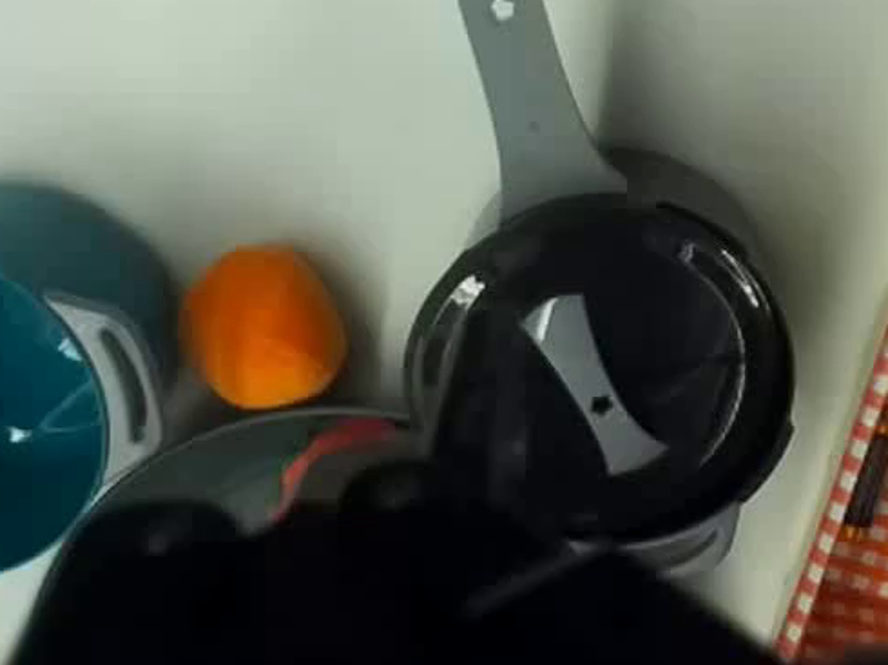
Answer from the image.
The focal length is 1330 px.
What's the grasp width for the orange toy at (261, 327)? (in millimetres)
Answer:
About 50 millimetres
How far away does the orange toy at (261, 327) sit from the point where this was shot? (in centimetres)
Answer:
About 44.2 centimetres
